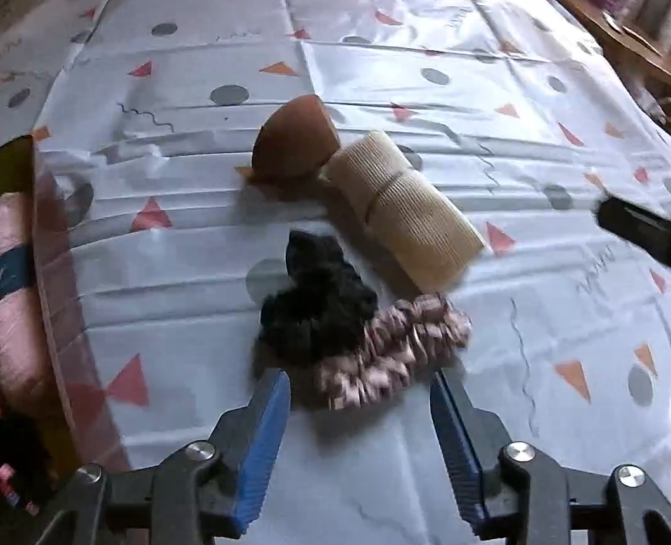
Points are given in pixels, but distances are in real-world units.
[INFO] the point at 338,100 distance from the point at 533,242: 19 cm
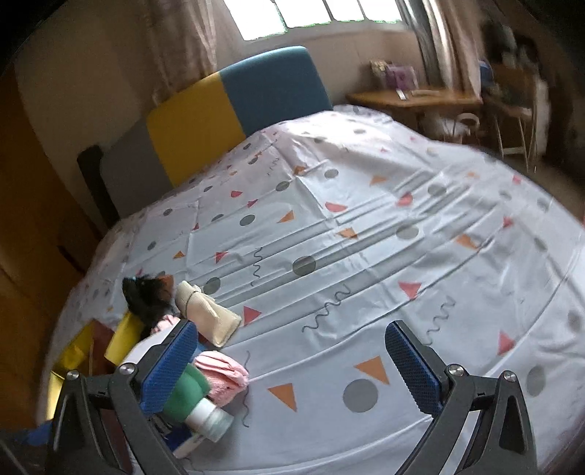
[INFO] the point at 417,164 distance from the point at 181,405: 46 cm
